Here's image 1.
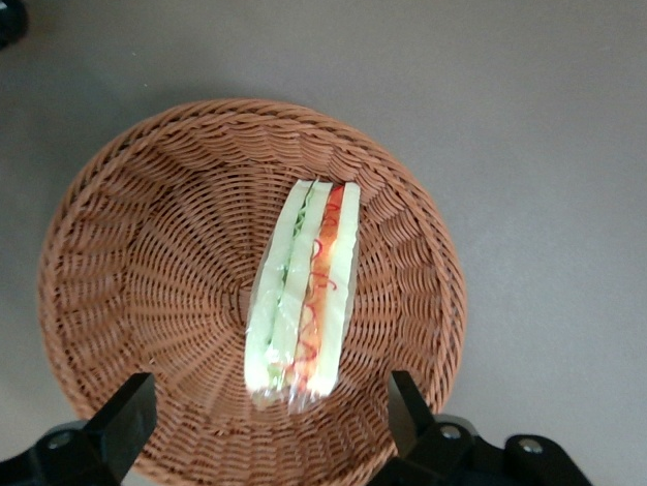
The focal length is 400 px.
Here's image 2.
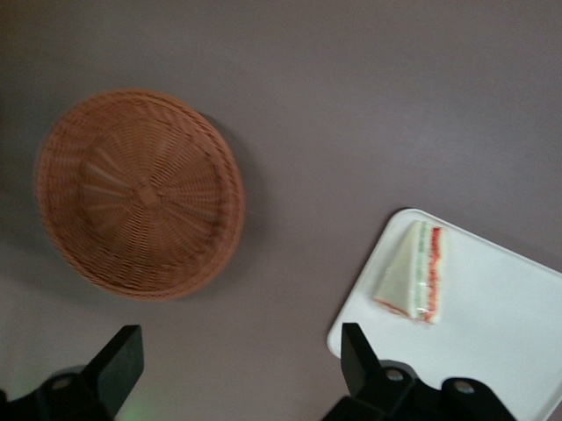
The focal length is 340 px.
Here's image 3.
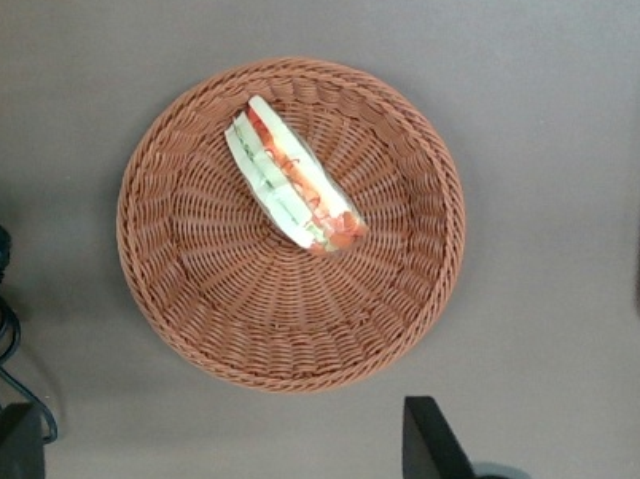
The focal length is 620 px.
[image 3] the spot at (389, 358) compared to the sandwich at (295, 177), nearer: the sandwich at (295, 177)
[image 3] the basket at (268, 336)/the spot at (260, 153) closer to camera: the spot at (260, 153)
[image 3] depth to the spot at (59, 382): 61.5 cm
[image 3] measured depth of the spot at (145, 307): 53.7 cm
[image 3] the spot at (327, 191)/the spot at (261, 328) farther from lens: the spot at (261, 328)
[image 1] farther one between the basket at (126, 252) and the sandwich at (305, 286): the basket
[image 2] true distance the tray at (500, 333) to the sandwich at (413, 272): 17.7 cm
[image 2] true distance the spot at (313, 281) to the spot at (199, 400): 29.6 cm
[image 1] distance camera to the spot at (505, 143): 30.2 cm
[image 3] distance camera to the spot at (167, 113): 48.9 cm
